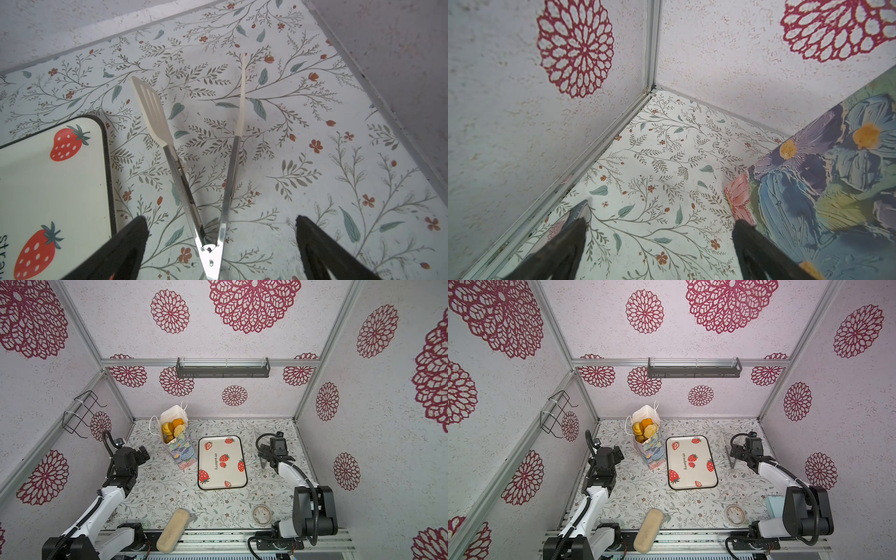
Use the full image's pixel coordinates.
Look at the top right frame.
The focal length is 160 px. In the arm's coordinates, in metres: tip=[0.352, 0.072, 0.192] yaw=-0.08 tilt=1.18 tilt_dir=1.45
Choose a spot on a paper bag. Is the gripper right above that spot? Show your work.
Paper bag: pixel (836, 181)
Spot straight below the gripper: (645, 262)
Gap right in the picture ≈ 0.154 m
Gap up in the picture ≈ 0.037 m
Picture right, in the arm's axes = (cos(yaw), sin(yaw)) = (cos(-0.08), sin(-0.08)) = (0.997, -0.080)
Picture up, in the arm's axes = (-sin(yaw), cos(yaw)) = (0.080, 0.997)
Move = gap right · picture right + gap up · picture up = 0.154 · (0.997, -0.080) + 0.037 · (0.080, 0.997) = (0.156, 0.025) m
Goal = tip + move = (0.352, 0.072) + (0.156, 0.025) = (0.508, 0.097) m
Distance to move = √(0.156² + 0.025²) = 0.158 m
Lined up (within 0.02 m)? 0.158 ≥ 0.02, so no
